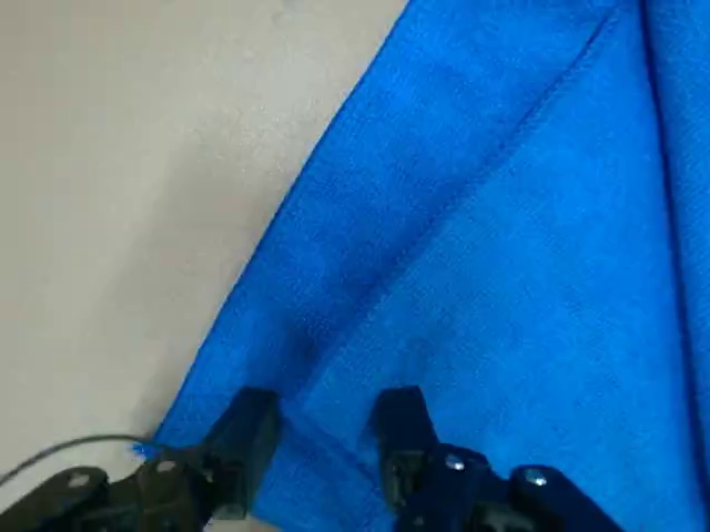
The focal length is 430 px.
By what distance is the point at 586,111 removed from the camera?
0.531 ft

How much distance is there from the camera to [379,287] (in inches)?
6.49

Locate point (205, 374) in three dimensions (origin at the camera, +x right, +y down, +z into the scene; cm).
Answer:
(-5.8, 3.9, 16.2)

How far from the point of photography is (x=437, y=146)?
0.528ft

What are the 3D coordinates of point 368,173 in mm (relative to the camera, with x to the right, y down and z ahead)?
(4, -36, 160)

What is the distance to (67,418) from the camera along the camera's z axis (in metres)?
0.16

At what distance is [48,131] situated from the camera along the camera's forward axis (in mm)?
147

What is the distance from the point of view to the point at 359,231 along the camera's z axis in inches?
6.38

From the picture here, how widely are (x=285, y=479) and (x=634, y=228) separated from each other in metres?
0.17

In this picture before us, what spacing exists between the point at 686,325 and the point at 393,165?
139 millimetres

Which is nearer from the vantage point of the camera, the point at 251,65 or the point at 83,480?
the point at 83,480

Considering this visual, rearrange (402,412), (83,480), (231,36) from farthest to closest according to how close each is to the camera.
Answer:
(231,36), (402,412), (83,480)

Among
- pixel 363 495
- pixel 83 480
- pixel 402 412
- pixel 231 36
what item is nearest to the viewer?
pixel 83 480

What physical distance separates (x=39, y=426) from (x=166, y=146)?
0.12 meters

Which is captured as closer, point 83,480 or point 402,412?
point 83,480

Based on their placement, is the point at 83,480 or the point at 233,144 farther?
the point at 233,144

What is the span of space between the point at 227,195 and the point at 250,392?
7.1 centimetres

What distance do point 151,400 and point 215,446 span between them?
70 millimetres

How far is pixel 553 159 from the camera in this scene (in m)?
0.16

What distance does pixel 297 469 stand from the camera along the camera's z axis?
0.17 m

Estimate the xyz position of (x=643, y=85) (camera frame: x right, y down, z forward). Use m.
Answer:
(0.110, -0.071, 0.164)

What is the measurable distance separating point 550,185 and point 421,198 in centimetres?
5.0

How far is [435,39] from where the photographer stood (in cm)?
15.6
